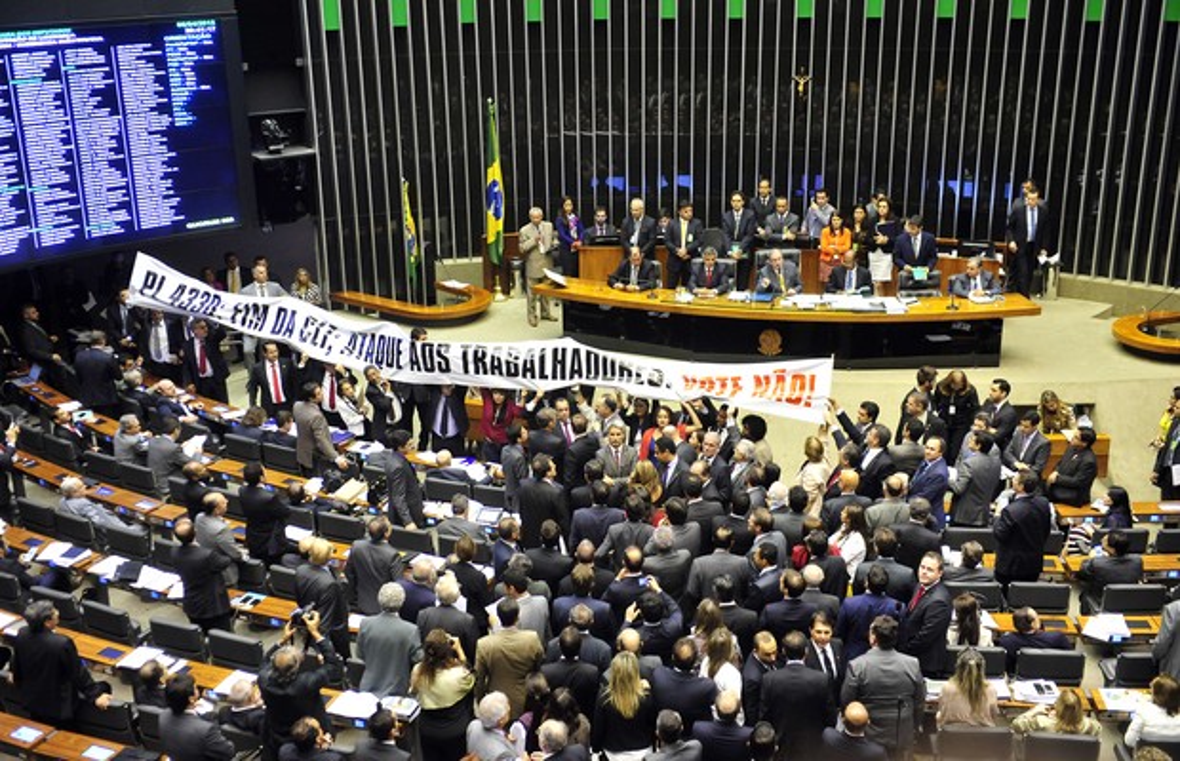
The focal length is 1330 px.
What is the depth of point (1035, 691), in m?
8.742
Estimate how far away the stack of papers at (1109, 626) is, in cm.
960.2
